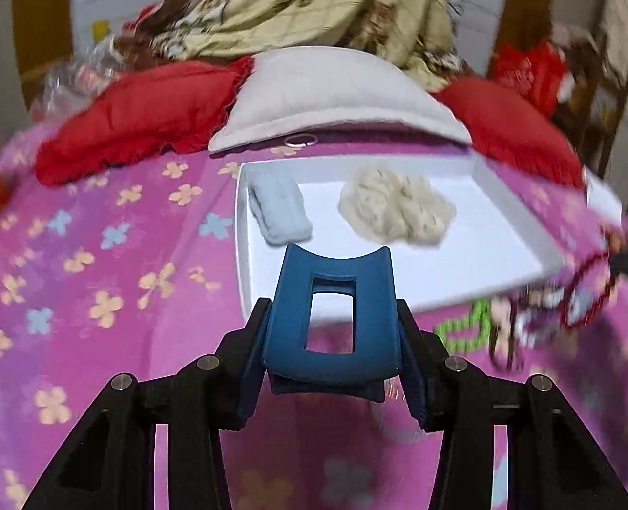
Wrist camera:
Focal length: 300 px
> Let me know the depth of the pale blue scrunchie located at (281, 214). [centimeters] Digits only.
27
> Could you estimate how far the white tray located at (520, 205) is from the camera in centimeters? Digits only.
32
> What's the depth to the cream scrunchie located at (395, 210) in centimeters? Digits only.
28
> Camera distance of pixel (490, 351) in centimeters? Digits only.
22
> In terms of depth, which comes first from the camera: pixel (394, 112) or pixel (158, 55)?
pixel (394, 112)
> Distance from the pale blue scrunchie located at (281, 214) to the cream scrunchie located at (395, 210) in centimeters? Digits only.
11
